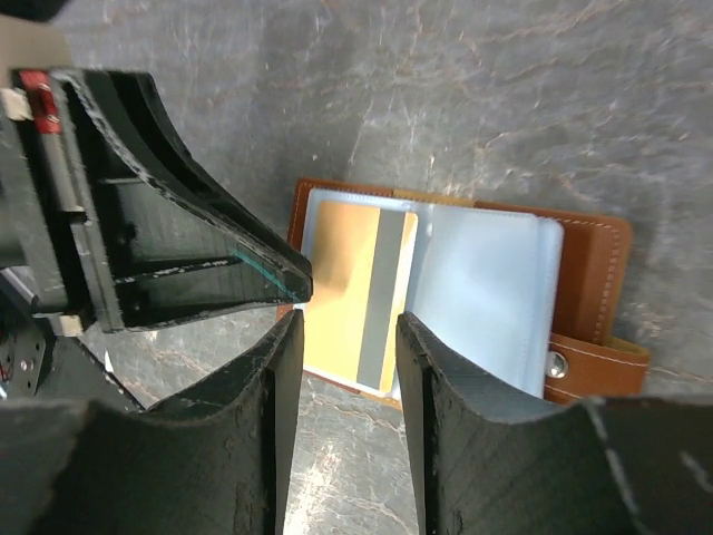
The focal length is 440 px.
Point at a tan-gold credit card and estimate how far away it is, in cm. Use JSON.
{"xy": [362, 250], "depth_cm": 20.9}
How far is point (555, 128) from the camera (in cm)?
17.5
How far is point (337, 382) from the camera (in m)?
0.233
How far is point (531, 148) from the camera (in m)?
0.179
